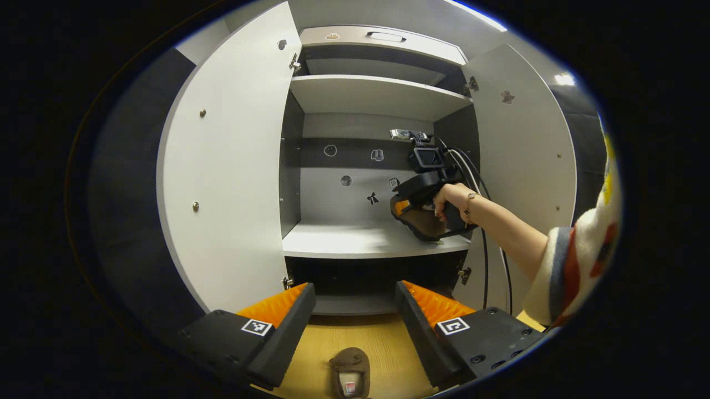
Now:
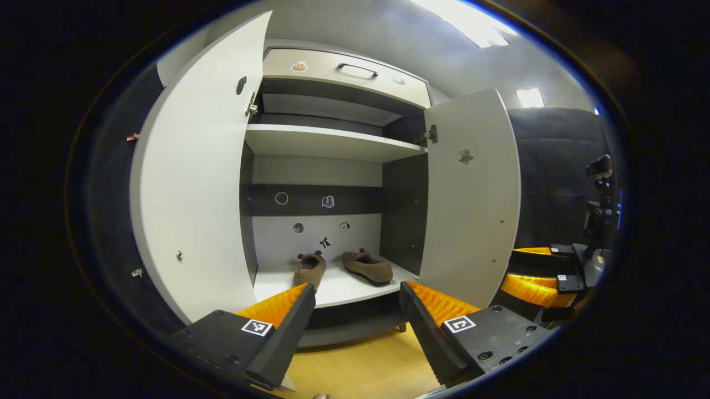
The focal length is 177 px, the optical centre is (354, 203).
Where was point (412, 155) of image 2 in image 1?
[459, 108]
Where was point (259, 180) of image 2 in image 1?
[309, 135]
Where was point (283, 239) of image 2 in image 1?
[330, 191]
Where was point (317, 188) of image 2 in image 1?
[366, 141]
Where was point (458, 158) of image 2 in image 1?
[501, 99]
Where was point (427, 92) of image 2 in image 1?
[461, 54]
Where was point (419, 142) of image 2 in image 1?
[463, 94]
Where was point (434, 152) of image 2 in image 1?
[477, 99]
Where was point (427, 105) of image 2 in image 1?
[462, 62]
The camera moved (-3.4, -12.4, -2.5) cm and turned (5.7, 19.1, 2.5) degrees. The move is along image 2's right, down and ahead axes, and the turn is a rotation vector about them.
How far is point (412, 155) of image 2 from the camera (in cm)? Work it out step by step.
In image 1: (459, 108)
Lens distortion: too large to triangulate
Depth by eye ≈ 54.6 cm
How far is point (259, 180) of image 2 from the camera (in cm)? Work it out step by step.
In image 1: (309, 135)
Lens distortion: too large to triangulate
Depth by eye ≈ 54.7 cm
